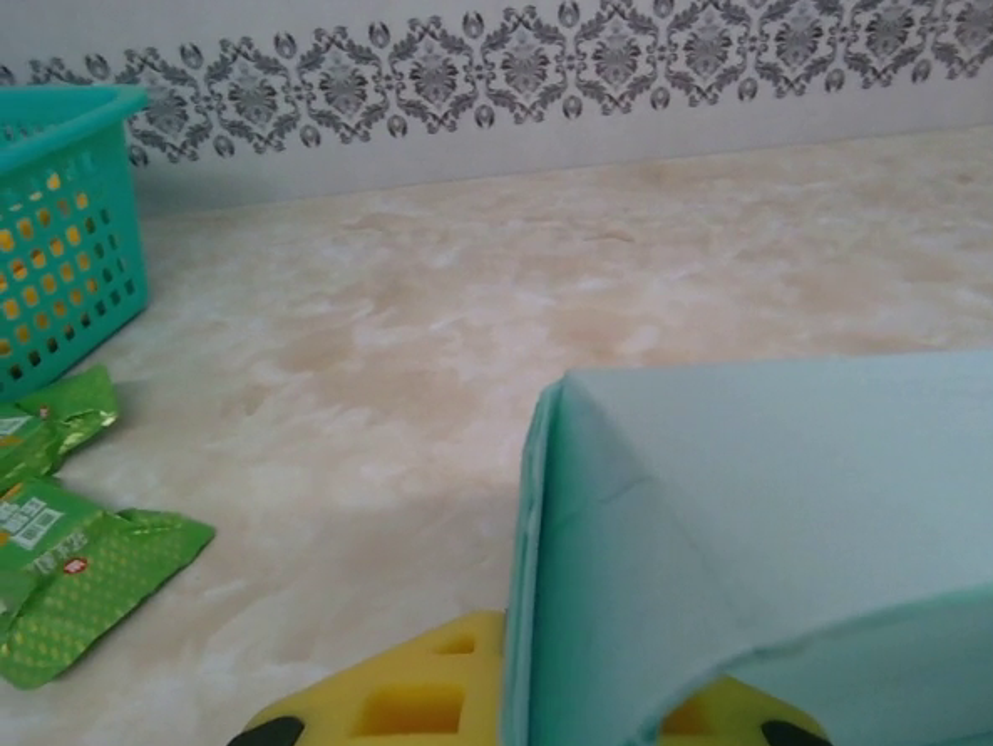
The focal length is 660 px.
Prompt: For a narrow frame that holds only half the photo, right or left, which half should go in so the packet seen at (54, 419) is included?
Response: left

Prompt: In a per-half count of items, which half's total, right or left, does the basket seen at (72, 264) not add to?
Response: right

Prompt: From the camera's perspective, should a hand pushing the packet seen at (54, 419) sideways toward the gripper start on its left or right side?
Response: left

